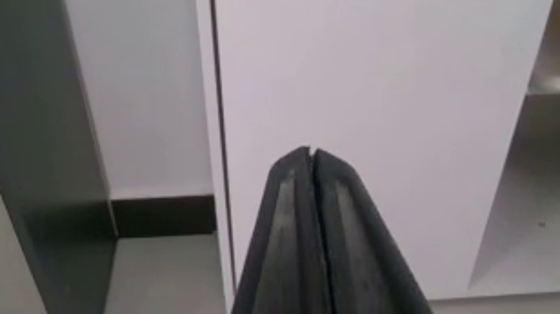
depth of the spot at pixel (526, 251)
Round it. approximately 0.62 metres
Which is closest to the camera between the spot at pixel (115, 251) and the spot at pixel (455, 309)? the spot at pixel (455, 309)
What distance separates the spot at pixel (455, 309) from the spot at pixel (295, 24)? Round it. approximately 0.42 metres
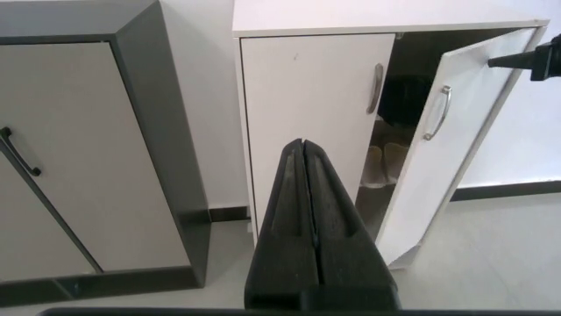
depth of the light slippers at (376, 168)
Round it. approximately 0.72 metres
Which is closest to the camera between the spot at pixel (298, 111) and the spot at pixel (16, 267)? the spot at pixel (298, 111)
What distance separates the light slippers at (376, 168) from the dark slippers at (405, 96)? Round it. approximately 0.19 metres
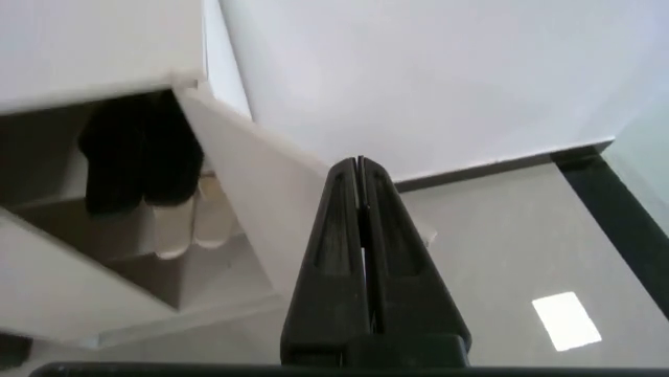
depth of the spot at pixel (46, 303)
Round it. approximately 0.65 metres
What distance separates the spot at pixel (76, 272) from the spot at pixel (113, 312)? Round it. approximately 0.24 metres
